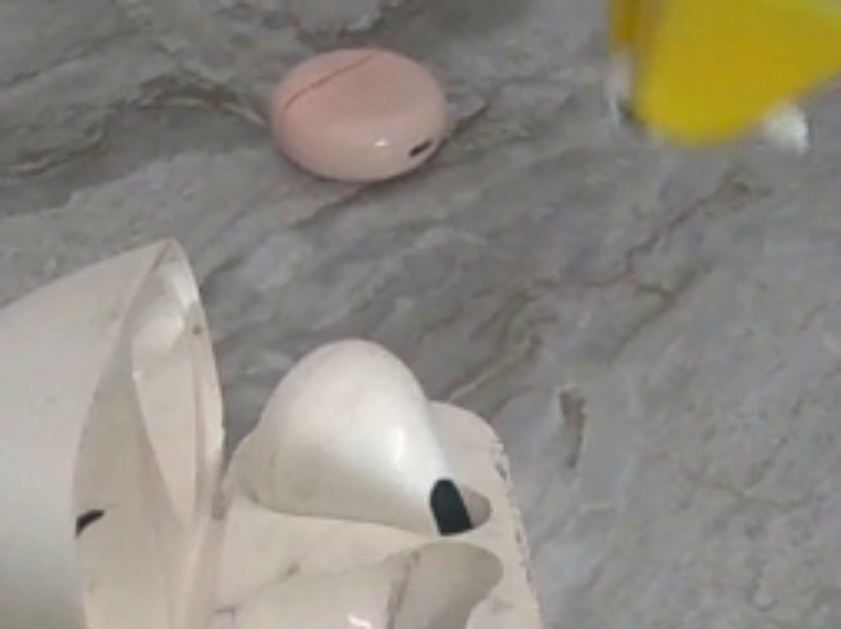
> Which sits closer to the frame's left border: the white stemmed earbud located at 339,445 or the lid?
the lid
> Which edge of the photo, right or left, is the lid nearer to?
left
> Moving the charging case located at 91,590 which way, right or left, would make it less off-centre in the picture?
right
